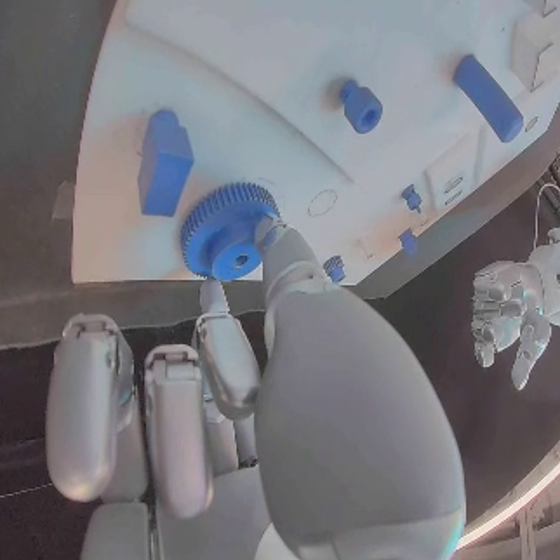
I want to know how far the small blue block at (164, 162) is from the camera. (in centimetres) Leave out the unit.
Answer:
6.2
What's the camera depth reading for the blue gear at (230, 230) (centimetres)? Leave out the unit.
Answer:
12.0
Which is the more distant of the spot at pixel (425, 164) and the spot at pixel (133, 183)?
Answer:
spot at pixel (425, 164)
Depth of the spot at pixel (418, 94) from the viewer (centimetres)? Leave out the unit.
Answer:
9.4
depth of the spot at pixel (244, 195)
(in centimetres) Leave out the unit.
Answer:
11.6
